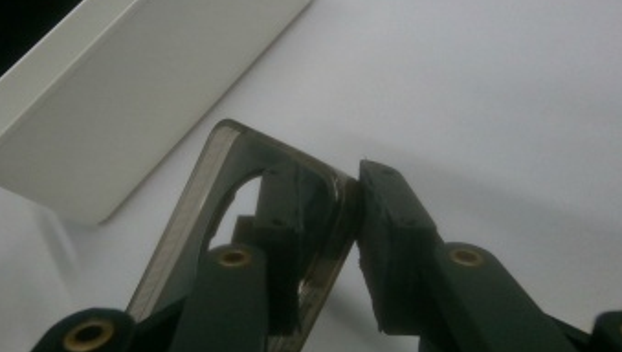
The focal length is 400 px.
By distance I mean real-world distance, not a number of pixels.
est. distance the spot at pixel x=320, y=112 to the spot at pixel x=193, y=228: 13.2 centimetres
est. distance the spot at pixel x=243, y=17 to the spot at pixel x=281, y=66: 4.5 centimetres
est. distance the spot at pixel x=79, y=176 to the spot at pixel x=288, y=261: 23.8 centimetres
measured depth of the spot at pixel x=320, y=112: 25.4 centimetres
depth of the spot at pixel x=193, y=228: 14.7 centimetres
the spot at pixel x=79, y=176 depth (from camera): 25.8 centimetres
